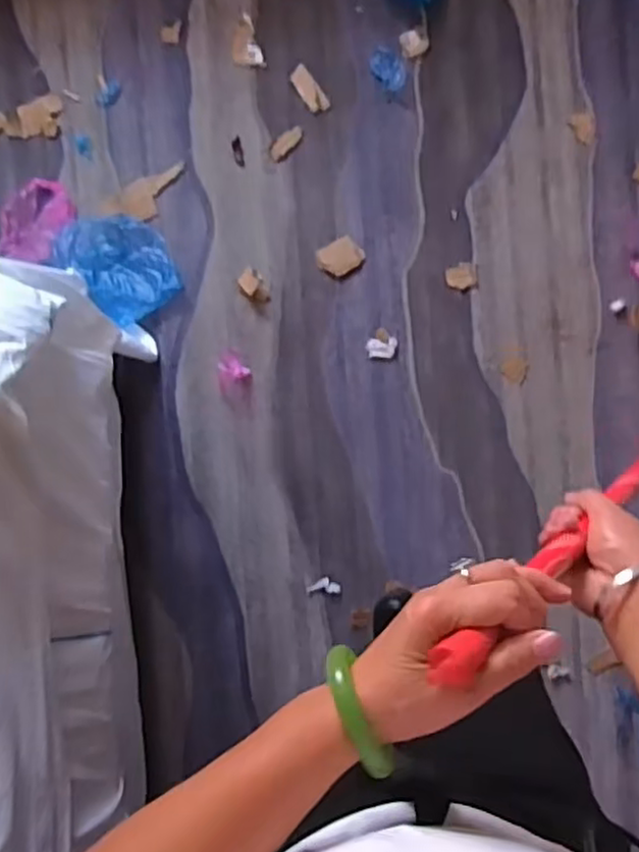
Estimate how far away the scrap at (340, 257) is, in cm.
130.1
